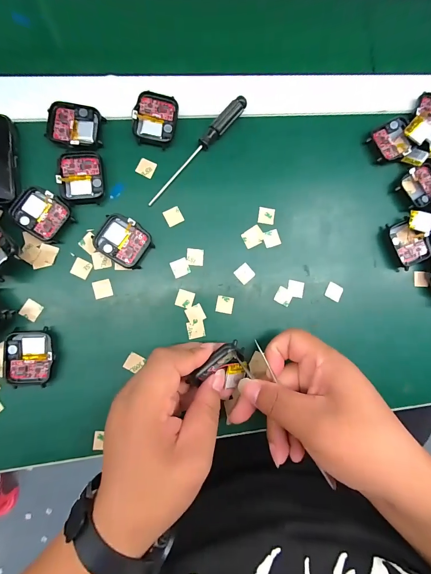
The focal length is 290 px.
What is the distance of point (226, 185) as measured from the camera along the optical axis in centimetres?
27.4

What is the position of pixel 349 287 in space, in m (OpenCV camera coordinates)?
(0.131, 0.001, 0.282)

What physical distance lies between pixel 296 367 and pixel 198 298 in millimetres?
102

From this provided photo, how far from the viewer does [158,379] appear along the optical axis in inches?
7.20

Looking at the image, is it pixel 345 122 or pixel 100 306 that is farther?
pixel 345 122

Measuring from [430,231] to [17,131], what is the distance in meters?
0.389

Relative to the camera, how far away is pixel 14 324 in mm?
244

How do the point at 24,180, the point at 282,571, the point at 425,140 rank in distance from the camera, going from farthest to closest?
the point at 425,140, the point at 24,180, the point at 282,571

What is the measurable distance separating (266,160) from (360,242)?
0.405ft

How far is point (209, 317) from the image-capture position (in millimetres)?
265

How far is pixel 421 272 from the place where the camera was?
0.290 meters

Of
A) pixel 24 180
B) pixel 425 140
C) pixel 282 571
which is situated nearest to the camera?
pixel 282 571

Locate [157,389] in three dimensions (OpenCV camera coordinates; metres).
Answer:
(-0.037, 0.065, 0.181)

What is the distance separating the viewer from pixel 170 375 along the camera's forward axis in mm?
187

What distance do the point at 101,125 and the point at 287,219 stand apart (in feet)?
0.627

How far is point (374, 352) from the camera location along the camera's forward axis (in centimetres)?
28.5

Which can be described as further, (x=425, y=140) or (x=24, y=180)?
(x=425, y=140)

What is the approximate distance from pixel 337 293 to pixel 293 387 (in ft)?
0.343

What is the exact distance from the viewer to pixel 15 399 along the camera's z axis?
0.793ft

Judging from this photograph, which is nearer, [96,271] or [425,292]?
[96,271]

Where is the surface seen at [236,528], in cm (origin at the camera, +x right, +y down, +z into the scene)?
(1.8, 20.5, 24.4)

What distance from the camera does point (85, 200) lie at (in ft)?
0.829

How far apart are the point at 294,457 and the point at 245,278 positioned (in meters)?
0.151
